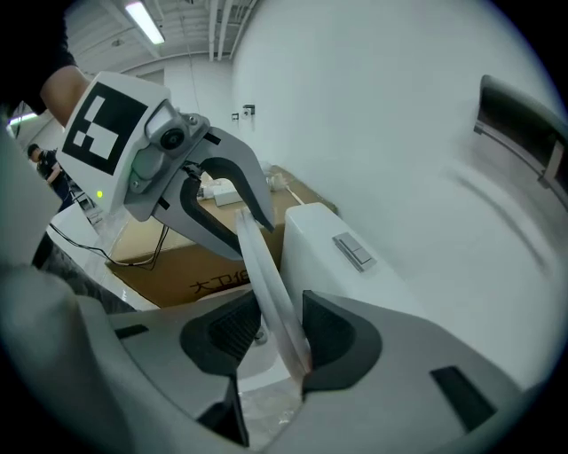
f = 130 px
Which is nearer in depth, the spot seen at (266, 275) or pixel (361, 282)?
the spot seen at (266, 275)
depth check: pixel (369, 152) vs pixel (331, 105), which is farther
pixel (331, 105)
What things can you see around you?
two grippers, a thin white object, a cardboard box, a white tank, a ceiling light, people
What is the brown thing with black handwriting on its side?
a cardboard box
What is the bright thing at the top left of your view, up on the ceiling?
a fluorescent light
Pixel (328, 153) farther than pixel (272, 317) by, in m?
0.388 meters
